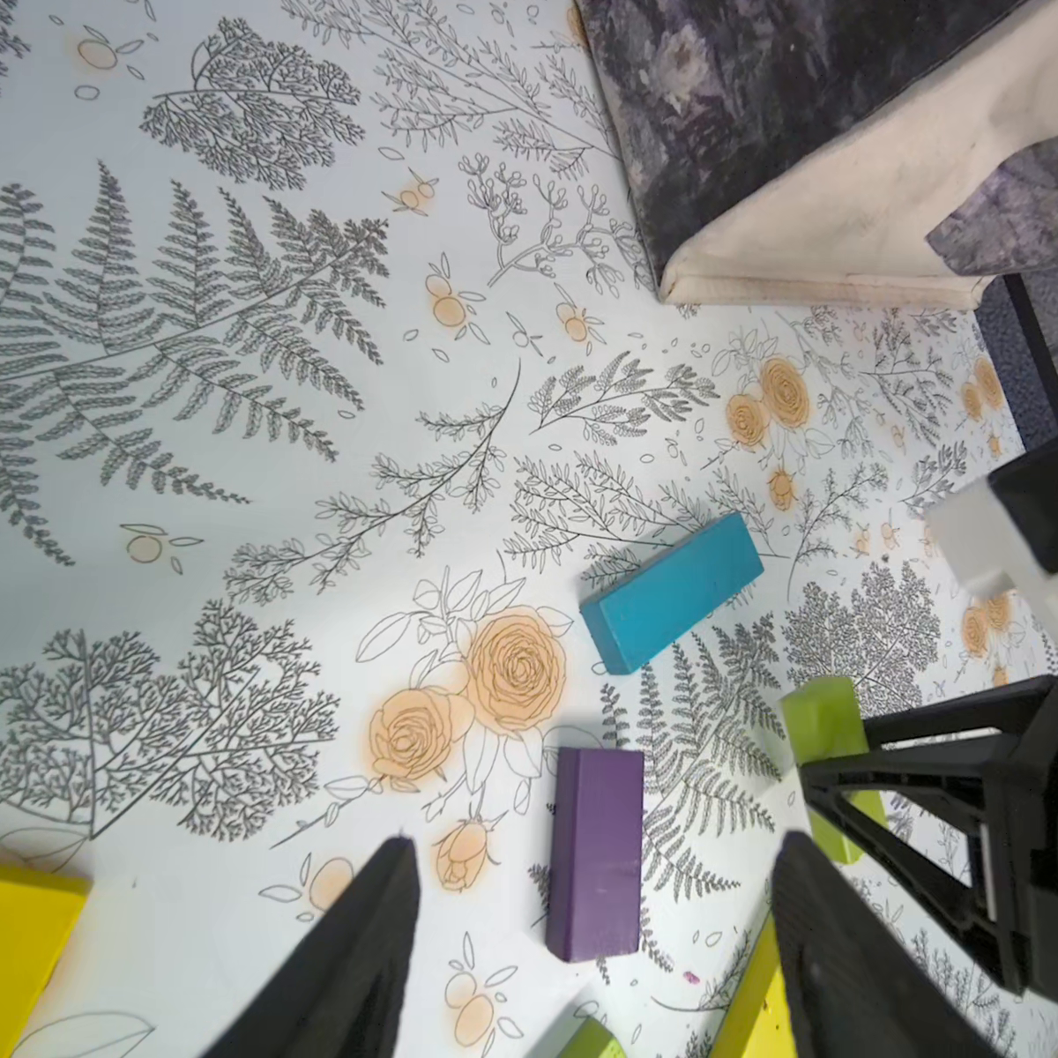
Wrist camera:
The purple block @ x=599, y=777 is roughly 3.1 cm across.
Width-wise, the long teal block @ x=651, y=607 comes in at 3.1 cm.
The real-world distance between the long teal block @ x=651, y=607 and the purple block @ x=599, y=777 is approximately 6.2 cm.
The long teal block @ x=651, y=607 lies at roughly 23.4 cm from the camera.
